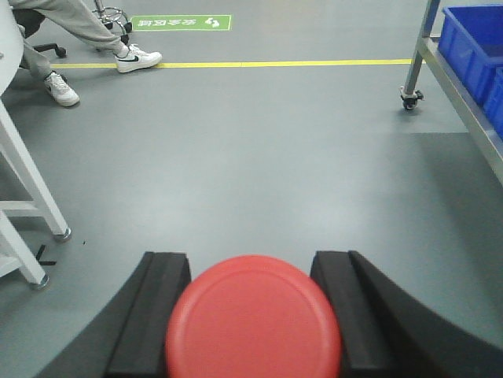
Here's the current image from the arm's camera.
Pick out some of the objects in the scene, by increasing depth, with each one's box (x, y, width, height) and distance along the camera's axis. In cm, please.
1. metal rolling rack: [400, 0, 103, 184], 118.5 cm
2. blue plastic bin: [483, 68, 20, 71], 124.4 cm
3. blue plastic bin: [439, 4, 64, 102], 134.9 cm
4. white sneaker: [44, 72, 35, 35], 204.0 cm
5. white sneaker: [115, 44, 47, 29], 227.0 cm
6. office chair: [93, 0, 39, 44], 258.0 cm

